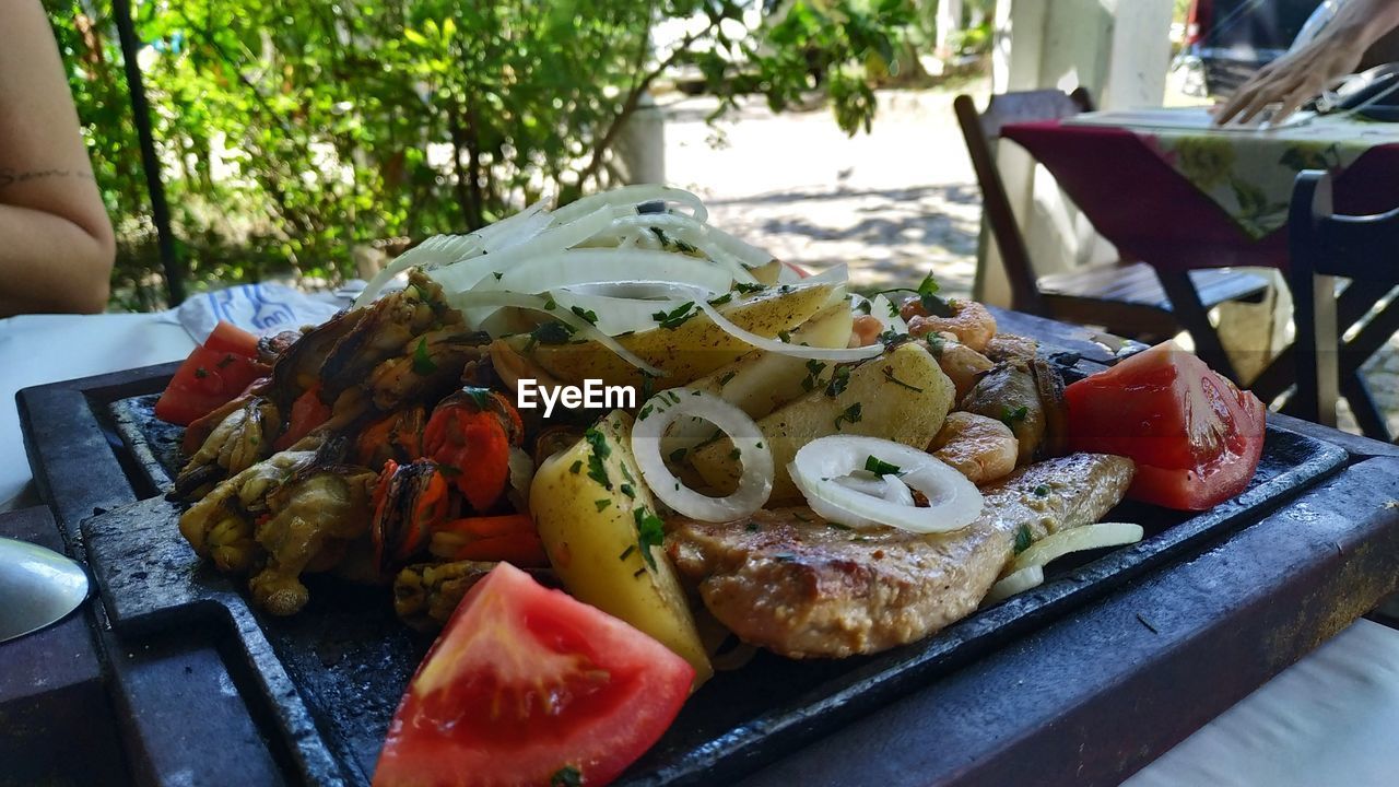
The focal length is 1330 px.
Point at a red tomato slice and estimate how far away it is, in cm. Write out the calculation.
Location: (530, 692)
Opposite edges: (390, 723), (684, 661)
Size in the image = sqrt((684 - 390)^2 + (723 - 661)^2) = 300 px
Actual size: about 6.6 cm
Depth = focal length * actual size / size in the image = 1330 * 6.6 / 300 = 29.3 cm
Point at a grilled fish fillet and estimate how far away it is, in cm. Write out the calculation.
Location: (880, 567)
Opposite edges: (704, 601), (1124, 492)
Size in the image = sqrt((1124 - 704)^2 + (601 - 492)^2) = 434 px
Actual size: about 10.6 cm
Depth = focal length * actual size / size in the image = 1330 * 10.6 / 434 = 32.5 cm
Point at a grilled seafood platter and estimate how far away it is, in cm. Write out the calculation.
Location: (647, 446)
Opposite edges: (192, 432), (1129, 459)
Size in the image = sqrt((1129 - 192)^2 + (459 - 432)^2) = 937 px
Actual size: about 26.7 cm
Depth = focal length * actual size / size in the image = 1330 * 26.7 / 937 = 37.9 cm
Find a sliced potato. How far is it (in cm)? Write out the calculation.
Location: (685, 340)
Opposite edges: (543, 368), (837, 288)
Size in the image = sqrt((837 - 543)^2 + (368 - 288)^2) = 305 px
Actual size: about 9.0 cm
Depth = focal length * actual size / size in the image = 1330 * 9.0 / 305 = 39.2 cm
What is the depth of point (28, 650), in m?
0.34
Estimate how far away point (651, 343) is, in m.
0.39
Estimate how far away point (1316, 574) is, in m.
0.36
